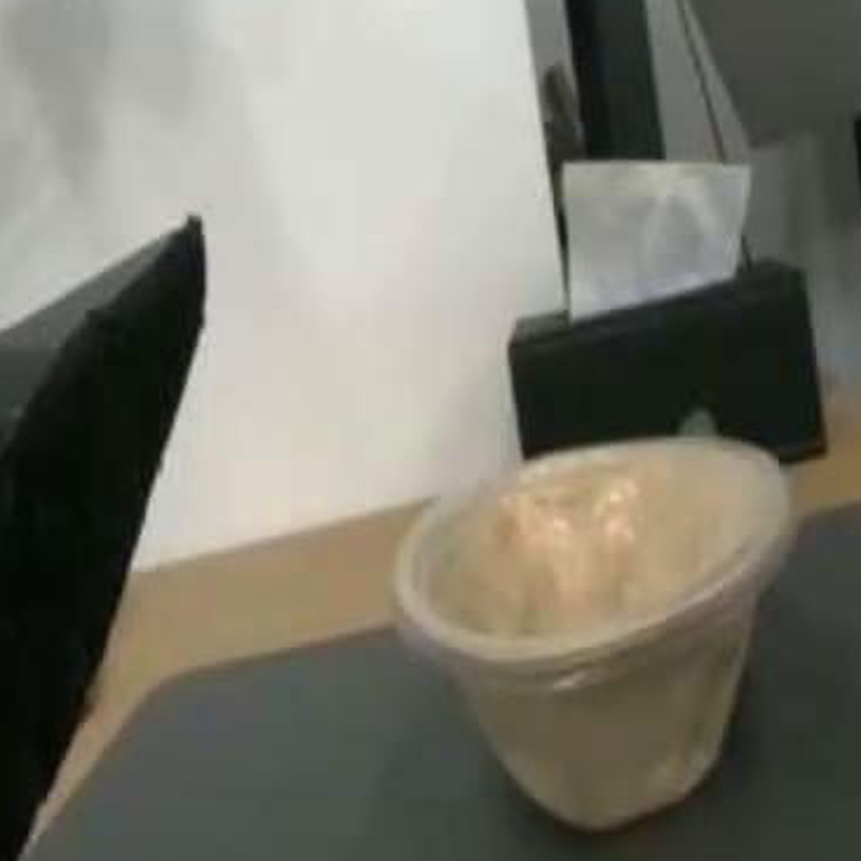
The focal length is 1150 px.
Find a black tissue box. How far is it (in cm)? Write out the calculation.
Location: (714, 357)
Opposite edges: (513, 400), (815, 357)
Size in pixels = √((815 - 513)² + (400 - 357)²) = 305 px
True size ≈ 19.5 cm
Depth = focal length · true size / size in pixels = 1150 · 19.5 / 305 = 73.5 cm
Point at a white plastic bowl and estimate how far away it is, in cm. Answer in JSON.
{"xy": [597, 662], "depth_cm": 33.9}
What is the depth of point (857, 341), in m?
3.181
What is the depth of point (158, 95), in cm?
95.8
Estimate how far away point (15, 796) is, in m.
0.092
